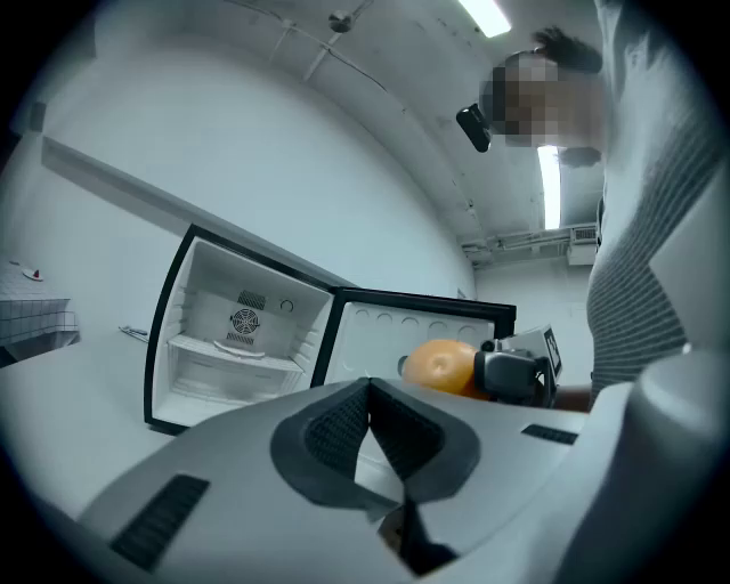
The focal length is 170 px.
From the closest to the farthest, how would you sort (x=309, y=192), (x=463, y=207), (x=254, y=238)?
(x=254, y=238) → (x=309, y=192) → (x=463, y=207)

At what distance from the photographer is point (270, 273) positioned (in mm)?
398

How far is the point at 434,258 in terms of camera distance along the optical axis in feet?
6.761

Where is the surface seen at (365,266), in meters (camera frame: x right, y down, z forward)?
(-0.003, -0.204, 1.353)

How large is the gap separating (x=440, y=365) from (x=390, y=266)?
1458 millimetres

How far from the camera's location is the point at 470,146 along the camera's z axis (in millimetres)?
1402

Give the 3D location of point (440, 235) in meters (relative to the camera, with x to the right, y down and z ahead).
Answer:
(1.062, -0.803, 2.264)

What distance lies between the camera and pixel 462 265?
2707 mm

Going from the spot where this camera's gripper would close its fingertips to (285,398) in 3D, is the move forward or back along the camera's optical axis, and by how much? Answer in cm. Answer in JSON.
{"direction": "back", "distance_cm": 3.5}

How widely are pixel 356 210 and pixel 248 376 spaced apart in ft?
4.333

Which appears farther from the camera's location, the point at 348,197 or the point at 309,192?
the point at 348,197

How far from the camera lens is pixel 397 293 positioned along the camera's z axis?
394 mm

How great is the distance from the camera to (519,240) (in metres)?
2.253

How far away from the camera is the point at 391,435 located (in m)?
0.080

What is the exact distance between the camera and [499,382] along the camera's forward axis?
87 mm

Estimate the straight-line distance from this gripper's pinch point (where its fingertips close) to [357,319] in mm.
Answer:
308

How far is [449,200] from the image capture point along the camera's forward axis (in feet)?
6.709

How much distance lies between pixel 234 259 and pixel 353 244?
1012mm

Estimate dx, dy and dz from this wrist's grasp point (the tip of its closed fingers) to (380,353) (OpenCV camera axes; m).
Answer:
(0.024, 0.081, 0.256)

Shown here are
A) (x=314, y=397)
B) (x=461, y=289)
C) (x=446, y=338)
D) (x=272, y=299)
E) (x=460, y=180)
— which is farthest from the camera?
(x=461, y=289)

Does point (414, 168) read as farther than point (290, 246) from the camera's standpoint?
Yes

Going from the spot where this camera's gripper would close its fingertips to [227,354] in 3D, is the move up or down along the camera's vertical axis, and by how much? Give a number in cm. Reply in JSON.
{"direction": "down", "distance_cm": 10.4}

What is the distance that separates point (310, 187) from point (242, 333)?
107.5cm

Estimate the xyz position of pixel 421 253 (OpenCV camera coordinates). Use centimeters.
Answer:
(62.8, -43.4, 187.2)

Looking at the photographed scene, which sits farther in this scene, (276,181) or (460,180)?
(460,180)

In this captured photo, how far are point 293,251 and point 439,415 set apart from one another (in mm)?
1111

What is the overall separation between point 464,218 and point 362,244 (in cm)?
189.1
